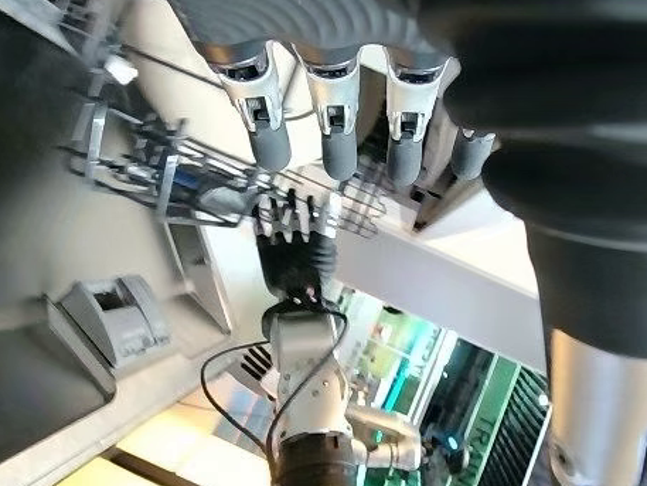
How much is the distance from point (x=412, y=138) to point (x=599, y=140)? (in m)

Straight line: 0.123 meters.

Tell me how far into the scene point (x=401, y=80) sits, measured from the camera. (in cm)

Depth: 15.0 centimeters.

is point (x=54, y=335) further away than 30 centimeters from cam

Yes

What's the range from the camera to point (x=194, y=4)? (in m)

Approximately 0.090 meters.

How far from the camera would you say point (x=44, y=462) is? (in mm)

Roughly 334 millimeters from the viewpoint.

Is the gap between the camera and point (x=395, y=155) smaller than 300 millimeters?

Yes

